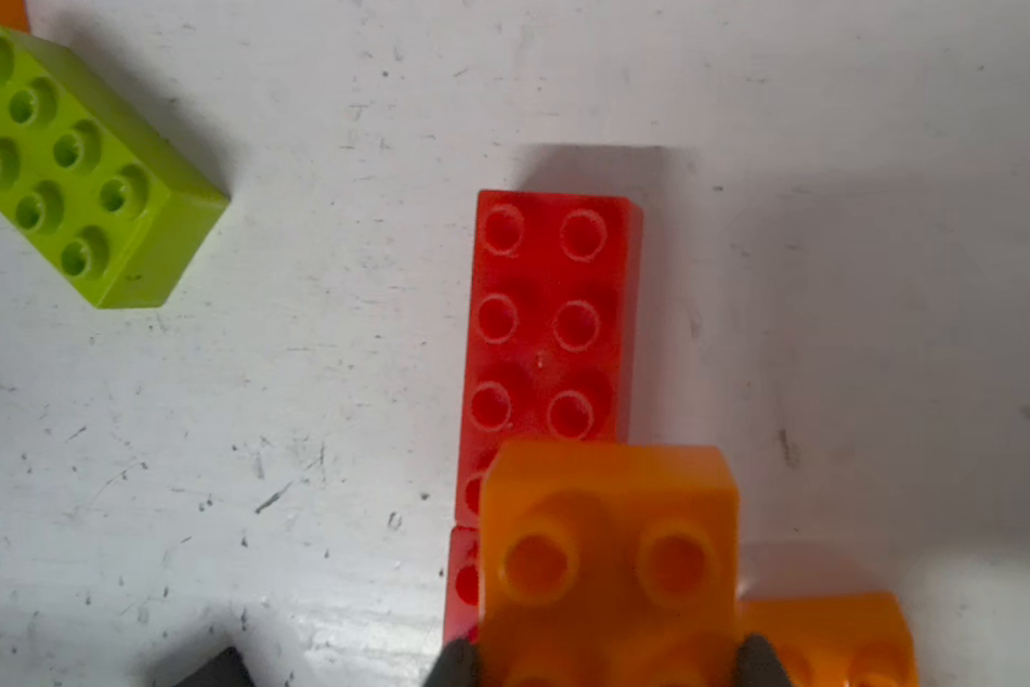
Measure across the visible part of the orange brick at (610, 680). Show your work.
True size: about 3.0 cm
Opposite edges: (482, 678), (732, 682)
Apparent size = sqrt((732 - 482)^2 + (682 - 678)^2) = 250 px
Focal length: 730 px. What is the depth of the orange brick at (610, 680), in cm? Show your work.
Depth = focal length * true size / apparent size = 730 * 3.0 / 250 = 8.8 cm
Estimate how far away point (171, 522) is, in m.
0.181
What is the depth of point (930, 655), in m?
0.146
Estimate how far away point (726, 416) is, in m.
0.156
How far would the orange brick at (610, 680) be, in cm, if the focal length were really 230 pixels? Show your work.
Depth = focal length * true size / apparent size = 230 * 3.0 / 250 = 2.8 cm
